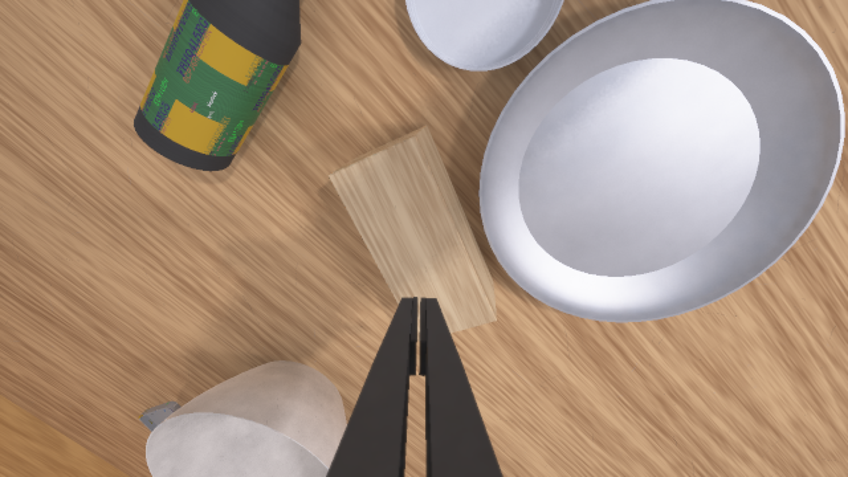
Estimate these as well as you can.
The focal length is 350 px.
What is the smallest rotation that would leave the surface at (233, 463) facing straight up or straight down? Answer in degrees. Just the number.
68
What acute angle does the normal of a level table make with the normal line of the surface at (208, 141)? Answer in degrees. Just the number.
49
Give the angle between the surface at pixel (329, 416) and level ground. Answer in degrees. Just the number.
68
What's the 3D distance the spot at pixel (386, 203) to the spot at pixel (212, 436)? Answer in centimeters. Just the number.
35.8
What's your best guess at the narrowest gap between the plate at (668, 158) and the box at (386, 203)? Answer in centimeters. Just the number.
1.3
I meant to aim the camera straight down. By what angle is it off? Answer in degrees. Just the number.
25
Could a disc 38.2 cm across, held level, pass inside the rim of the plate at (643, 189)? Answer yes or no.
No
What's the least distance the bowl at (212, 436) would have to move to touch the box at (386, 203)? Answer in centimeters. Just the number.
12.7
